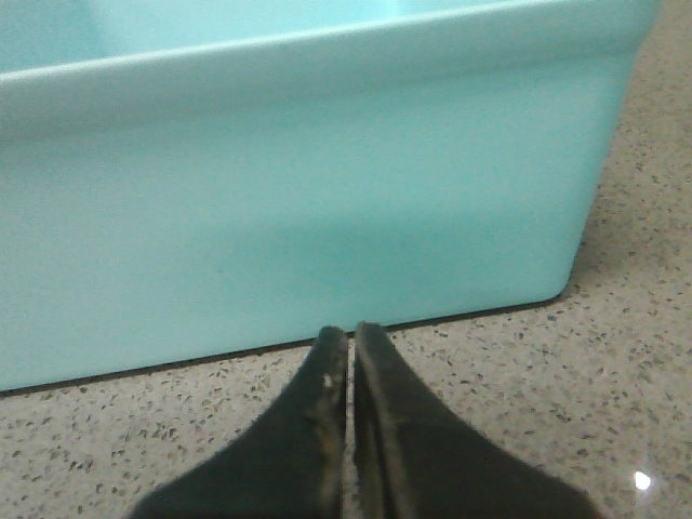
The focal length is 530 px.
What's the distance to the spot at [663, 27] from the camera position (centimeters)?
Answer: about 42.0 cm
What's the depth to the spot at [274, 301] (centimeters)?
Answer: about 16.6 cm
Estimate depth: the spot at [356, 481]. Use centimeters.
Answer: about 14.5 cm
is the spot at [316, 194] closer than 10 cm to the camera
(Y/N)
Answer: N
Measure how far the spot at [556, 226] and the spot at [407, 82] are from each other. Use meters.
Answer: about 0.068 m
